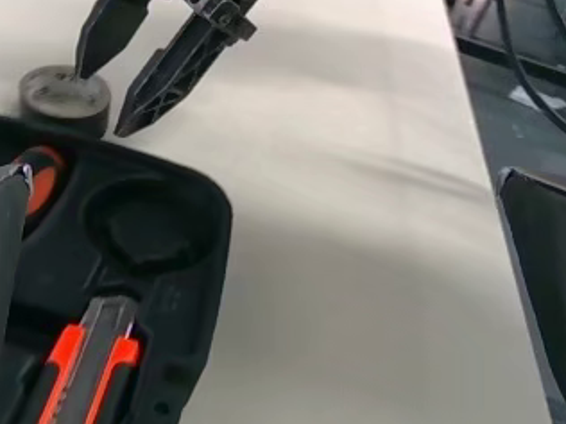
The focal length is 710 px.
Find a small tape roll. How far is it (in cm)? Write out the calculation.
Location: (58, 99)
Endpoints: (21, 87), (110, 109)
Apparent size = √((110 − 21)² + (109 − 87)²) = 92 px
True size ≈ 4.5 cm
Depth = focal length × true size ÷ apparent size = 710 × 4.5 ÷ 92 = 34.7 cm
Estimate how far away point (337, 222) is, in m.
0.330
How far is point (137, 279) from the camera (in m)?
0.273
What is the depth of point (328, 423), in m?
0.249
